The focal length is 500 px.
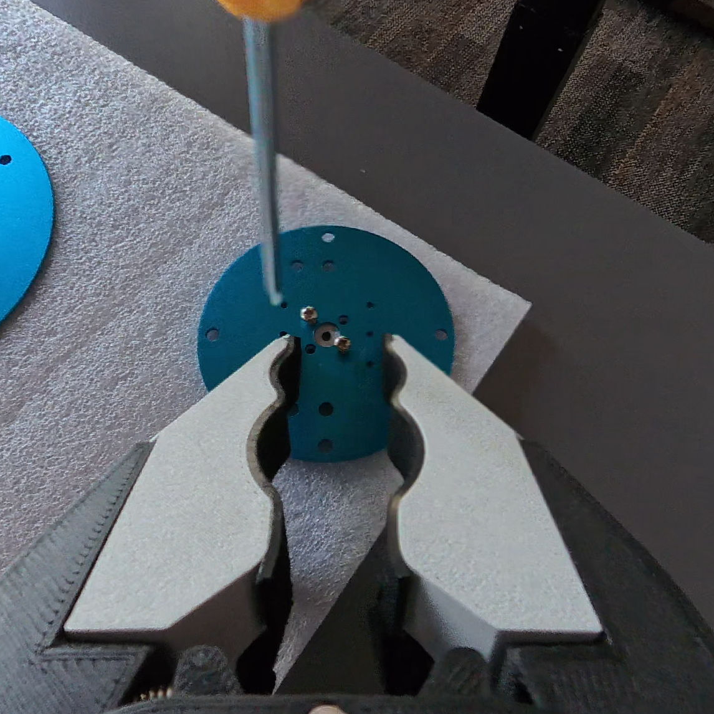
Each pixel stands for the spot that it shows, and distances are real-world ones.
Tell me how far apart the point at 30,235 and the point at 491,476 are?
0.544 ft

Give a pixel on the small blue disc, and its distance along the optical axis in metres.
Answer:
[329, 309], 0.162 metres

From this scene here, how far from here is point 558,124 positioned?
1.207m

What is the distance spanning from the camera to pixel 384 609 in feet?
0.435

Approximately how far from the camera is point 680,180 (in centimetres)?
117.2

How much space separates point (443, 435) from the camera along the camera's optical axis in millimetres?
95

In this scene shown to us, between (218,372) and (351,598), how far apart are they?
0.248ft

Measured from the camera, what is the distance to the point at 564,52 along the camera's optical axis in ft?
1.819

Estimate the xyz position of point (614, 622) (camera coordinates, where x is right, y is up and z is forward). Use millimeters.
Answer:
(33, -34, 63)

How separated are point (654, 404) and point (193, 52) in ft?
0.719

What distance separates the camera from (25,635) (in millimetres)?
60

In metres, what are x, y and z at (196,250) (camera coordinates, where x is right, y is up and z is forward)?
(-0.055, 0.035, 0.172)

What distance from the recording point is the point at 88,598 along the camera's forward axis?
0.065 metres

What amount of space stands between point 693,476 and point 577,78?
4.519 ft

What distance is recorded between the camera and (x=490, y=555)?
72mm
